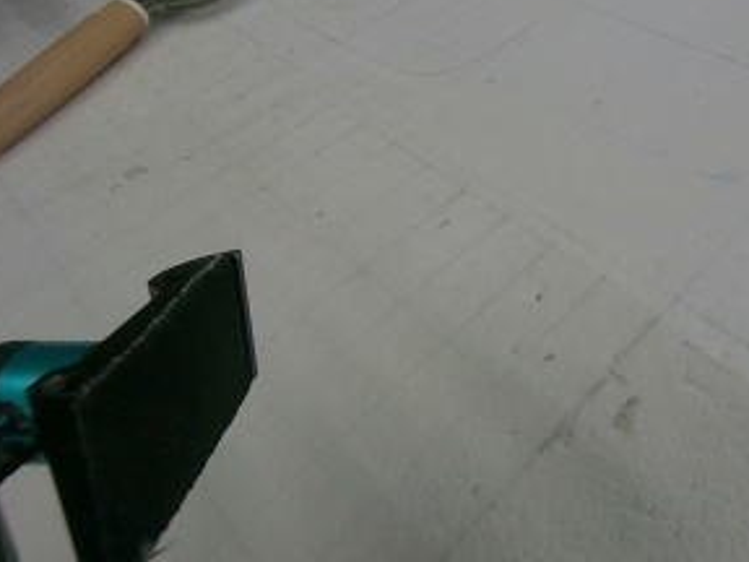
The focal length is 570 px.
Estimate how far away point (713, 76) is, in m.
0.23
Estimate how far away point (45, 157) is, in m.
0.23
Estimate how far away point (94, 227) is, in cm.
20.4
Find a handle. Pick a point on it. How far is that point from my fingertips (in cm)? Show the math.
Where the fingertips would meet: pixel (493, 282), depth ≈ 11.2 cm
Handle: pixel (42, 87), depth ≈ 24.5 cm
Ahead = object depth − fingertip depth = 24.5 − 11.2 = 13.3 cm
Right of the fingertips ≈ -18.6 cm
Down from the fingertips ≈ -7.7 cm
Total distance = √(ahead² + right² + down²) = √(13.3² + (-18.6)² + (-7.7)²) = 24.1 cm
